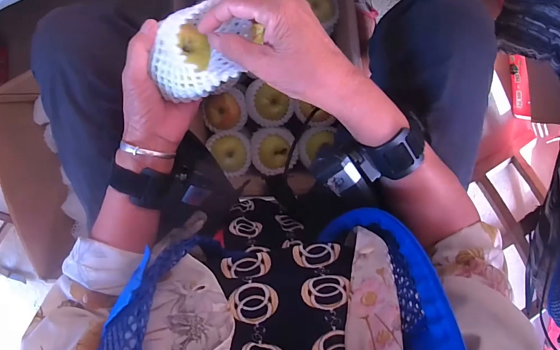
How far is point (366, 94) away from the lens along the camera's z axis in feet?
0.79

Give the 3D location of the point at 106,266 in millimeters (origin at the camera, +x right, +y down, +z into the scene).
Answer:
(-150, 85, 272)

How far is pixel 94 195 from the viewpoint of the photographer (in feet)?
1.04

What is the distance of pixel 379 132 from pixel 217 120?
38.4cm

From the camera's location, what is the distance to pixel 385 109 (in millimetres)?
249

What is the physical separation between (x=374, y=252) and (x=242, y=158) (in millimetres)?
376

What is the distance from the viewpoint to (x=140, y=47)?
0.819 ft

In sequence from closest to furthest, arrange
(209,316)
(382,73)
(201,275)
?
1. (209,316)
2. (201,275)
3. (382,73)

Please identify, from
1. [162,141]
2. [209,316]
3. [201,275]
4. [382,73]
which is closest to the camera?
[209,316]

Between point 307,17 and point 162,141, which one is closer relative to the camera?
point 307,17

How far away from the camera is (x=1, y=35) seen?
0.57 meters

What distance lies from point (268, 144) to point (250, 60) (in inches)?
13.40

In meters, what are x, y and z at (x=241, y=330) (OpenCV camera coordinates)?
(-0.023, 0.114, 0.233)

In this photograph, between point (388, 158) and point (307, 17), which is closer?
point (307, 17)

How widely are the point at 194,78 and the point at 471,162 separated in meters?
0.28

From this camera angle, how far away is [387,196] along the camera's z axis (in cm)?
30.0

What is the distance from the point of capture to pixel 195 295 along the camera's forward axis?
0.784 ft

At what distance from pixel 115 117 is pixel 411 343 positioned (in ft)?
1.01

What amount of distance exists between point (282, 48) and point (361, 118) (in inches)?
2.97

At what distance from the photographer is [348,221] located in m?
0.27

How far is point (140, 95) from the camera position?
0.858 ft

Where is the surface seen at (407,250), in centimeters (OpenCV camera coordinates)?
(8.8, 5.0, 21.9)
